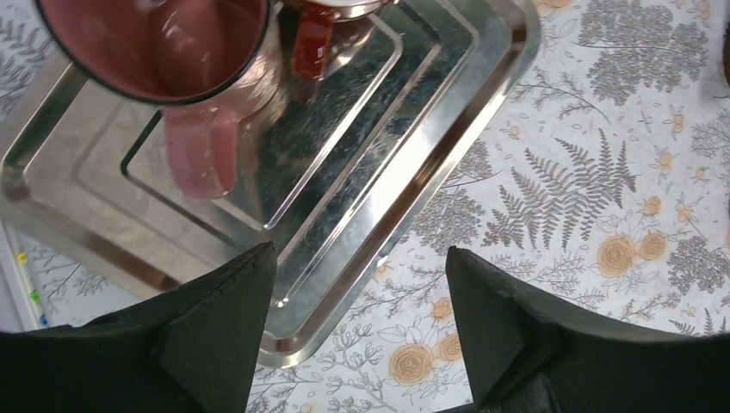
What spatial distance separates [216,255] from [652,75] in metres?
0.395

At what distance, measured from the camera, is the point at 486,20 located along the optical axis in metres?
0.283

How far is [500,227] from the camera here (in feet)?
1.040

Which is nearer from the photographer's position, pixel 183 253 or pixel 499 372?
pixel 499 372

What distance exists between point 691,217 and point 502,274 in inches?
14.38

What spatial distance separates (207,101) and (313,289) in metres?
0.177

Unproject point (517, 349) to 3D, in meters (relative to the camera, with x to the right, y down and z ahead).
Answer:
(0.034, 0.031, 0.083)

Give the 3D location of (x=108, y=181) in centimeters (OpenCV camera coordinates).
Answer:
(-18.0, -2.0, 25.6)

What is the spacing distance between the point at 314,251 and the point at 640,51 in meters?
0.324

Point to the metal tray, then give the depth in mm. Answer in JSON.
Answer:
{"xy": [509, 60], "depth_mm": 291}

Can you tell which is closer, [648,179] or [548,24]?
[548,24]

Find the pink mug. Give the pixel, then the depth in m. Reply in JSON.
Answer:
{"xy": [156, 52], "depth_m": 0.236}

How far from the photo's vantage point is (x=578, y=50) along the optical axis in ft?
0.998

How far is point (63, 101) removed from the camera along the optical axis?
9.47 inches

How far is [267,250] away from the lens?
13.9 centimetres

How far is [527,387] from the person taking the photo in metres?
0.078

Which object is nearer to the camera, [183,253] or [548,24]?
[183,253]

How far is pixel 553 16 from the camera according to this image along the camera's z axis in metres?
0.295

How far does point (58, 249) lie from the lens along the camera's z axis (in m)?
0.250
